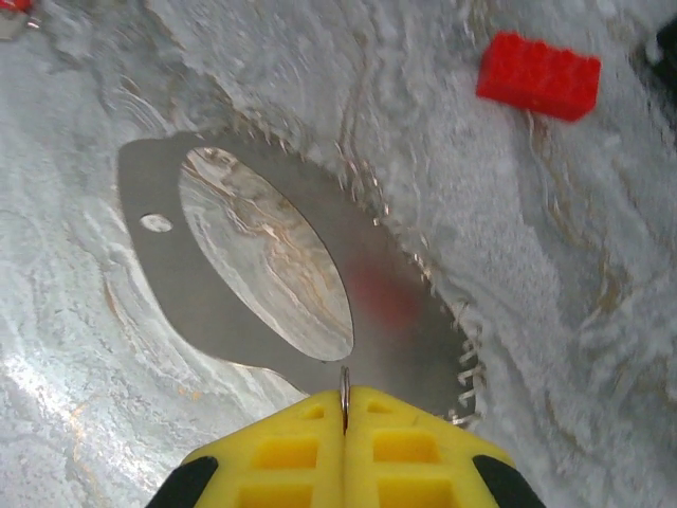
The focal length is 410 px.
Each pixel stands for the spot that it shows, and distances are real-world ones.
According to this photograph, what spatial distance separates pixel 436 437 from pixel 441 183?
185mm

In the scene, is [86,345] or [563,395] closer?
[86,345]

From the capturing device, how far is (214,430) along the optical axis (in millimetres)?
202

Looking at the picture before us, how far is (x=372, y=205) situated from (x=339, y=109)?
59mm

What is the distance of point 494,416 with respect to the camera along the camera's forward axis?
218 mm

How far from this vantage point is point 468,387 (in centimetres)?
21.9

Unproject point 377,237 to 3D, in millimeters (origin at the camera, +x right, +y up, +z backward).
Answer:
(20, 9, -226)

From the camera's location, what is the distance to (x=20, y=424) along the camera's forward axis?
194mm

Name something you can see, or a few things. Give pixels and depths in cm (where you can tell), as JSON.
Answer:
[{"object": "keyring", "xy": [344, 379]}, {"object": "red block", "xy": [540, 74], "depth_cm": 22.9}, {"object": "flat metal plate", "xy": [423, 328], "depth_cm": 22.1}]

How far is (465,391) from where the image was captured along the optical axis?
0.218 meters

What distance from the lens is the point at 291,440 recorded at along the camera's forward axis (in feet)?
0.234

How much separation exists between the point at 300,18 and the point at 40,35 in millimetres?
143

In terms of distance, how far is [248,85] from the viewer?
0.231m

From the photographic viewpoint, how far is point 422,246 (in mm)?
228

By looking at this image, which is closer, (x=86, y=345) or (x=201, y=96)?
(x=86, y=345)

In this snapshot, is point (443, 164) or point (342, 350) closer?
point (342, 350)

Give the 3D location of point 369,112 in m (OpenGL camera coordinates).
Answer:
(0.017, 0.081, -0.236)

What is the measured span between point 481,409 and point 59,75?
0.288 meters
